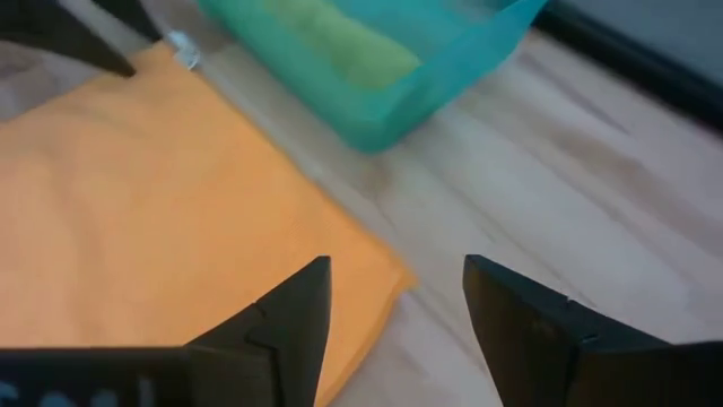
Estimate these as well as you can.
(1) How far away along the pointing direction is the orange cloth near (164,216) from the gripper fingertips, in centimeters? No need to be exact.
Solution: 11 centimeters
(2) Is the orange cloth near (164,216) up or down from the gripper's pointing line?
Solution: down
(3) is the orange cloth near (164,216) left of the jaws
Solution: yes
